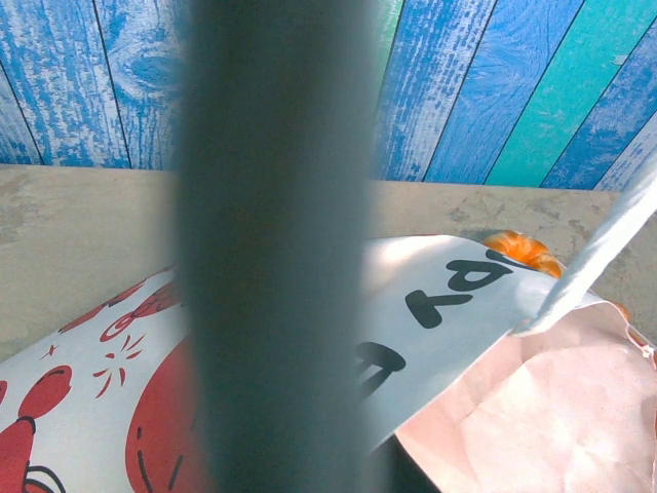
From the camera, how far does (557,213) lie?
0.55 meters

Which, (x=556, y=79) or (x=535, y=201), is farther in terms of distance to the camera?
(x=535, y=201)

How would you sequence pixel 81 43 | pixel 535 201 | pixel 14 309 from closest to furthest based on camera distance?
pixel 14 309 → pixel 81 43 → pixel 535 201

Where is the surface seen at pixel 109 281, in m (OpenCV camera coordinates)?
(-0.203, 0.032, 0.365)

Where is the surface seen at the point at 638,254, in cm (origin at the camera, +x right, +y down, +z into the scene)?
(40.2, 0.9, 51.7)

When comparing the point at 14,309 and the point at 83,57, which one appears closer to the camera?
the point at 14,309

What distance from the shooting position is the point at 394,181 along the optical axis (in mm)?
529

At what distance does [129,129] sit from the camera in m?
0.45

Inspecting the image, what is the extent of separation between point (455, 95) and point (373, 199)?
15.6cm

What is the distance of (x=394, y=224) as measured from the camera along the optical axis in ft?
1.57

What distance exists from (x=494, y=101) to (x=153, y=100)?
0.39 m

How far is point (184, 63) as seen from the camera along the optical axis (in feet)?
1.31

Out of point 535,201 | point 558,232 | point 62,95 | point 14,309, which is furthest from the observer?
point 535,201

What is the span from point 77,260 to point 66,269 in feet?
0.04

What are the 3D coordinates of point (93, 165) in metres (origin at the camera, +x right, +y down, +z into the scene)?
(-0.283, -0.097, 0.475)

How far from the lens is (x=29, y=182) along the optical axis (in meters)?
0.42

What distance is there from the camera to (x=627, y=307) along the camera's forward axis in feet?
1.49

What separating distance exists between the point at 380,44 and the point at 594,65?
263 millimetres

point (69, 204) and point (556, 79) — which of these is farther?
point (556, 79)

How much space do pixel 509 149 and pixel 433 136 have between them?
116 millimetres

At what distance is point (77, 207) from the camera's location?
41.4 centimetres

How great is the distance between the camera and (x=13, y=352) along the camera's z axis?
31.1 cm

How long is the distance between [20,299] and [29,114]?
20.9cm
